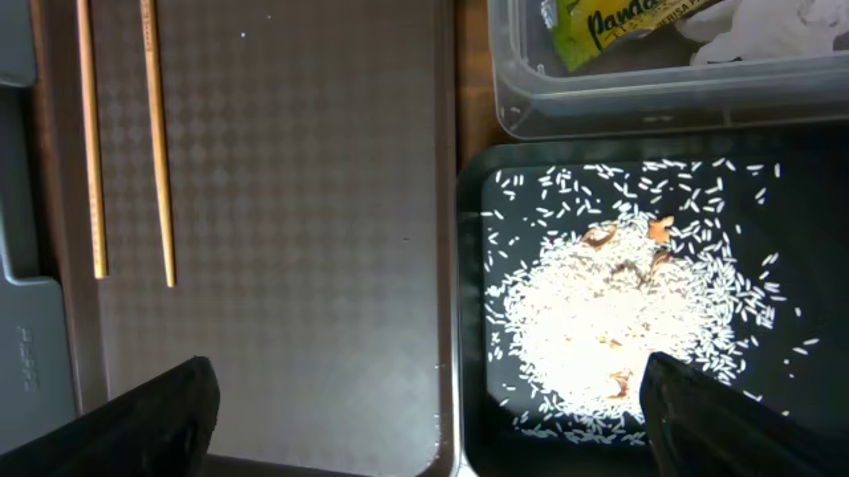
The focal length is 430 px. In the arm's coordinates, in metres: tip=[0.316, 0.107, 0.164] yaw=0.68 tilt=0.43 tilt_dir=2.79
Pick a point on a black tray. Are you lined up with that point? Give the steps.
Black tray: pixel (803, 210)
Where the gripper would land: (488, 277)
Gap right in the image ≈ 0.162 m
Gap up in the image ≈ 0.041 m
Image right, in the arm's axes = (cos(yaw), sin(yaw)) = (cos(0.68), sin(0.68)) = (0.778, 0.629)
Image up, in the arm's axes = (-sin(yaw), cos(yaw)) = (-0.629, 0.778)
Move = gap right × image right + gap up × image up = 0.162 × (0.778, 0.629) + 0.041 × (-0.629, 0.778) = (0.100, 0.134) m
Goal = tip + move = (0.316, 0.107) + (0.100, 0.134) = (0.416, 0.241) m
Length of the move = √(0.100² + 0.134²) = 0.167 m
Lined up (within 0.02 m)? 0.167 ≥ 0.02, so no
